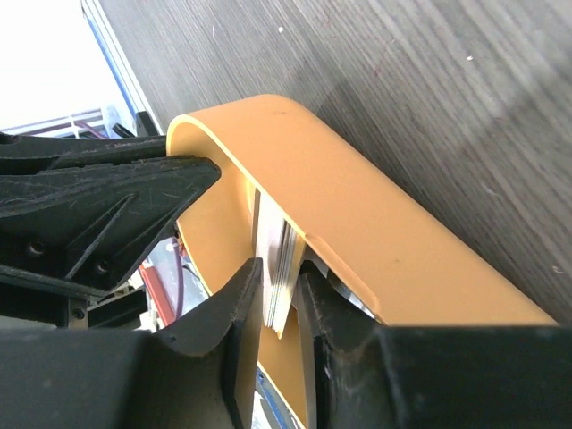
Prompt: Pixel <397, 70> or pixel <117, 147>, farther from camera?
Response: pixel <117, 147>

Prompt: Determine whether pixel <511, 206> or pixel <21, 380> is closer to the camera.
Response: pixel <21, 380>

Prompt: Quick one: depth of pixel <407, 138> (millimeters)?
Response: about 124 mm

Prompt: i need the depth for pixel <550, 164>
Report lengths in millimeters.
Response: about 90 mm

